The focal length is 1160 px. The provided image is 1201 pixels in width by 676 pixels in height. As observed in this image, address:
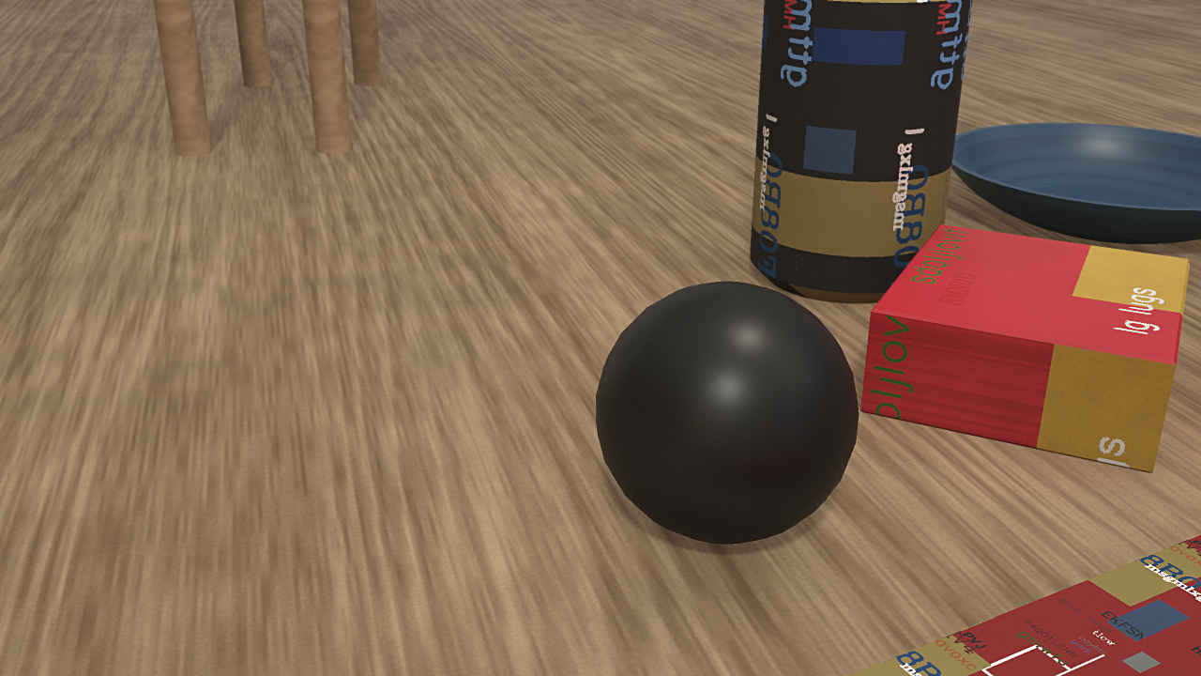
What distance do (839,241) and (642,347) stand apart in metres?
0.16

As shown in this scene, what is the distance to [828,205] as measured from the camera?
37.2 centimetres

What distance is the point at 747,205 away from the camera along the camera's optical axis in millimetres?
494

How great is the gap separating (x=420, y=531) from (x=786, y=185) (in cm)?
18.1

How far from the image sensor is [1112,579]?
0.751 ft

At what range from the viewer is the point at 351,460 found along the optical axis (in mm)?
291

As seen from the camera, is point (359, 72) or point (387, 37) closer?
point (359, 72)

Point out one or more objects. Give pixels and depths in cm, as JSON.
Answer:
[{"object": "box", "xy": [1030, 344], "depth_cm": 28.7}, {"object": "bowl", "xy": [1087, 176], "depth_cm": 51.3}]

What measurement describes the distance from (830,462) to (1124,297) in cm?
12.7

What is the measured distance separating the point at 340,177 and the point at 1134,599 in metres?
0.40

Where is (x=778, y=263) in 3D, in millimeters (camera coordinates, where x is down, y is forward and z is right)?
(-25, 391, 60)

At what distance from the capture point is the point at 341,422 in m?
0.31

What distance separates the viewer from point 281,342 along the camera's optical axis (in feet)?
1.18

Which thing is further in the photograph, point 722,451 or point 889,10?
point 889,10

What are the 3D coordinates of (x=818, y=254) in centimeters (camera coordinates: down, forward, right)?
(-2.7, 38.0, 7.1)

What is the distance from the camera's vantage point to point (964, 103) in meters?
0.68

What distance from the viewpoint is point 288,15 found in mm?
1014
